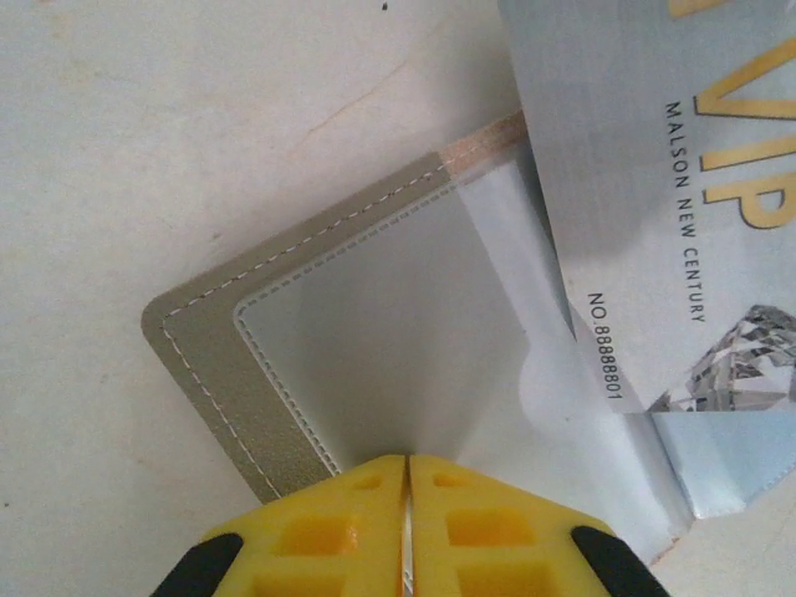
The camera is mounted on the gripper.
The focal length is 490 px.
1. From which side should air be blown at the card holder @ (x=213, y=361) to move it away from the photo's middle, left or right?
Right
2. To centre the credit card @ (x=647, y=187) in a zoomed-in view, which direction should the view window pan, left or right?
Right
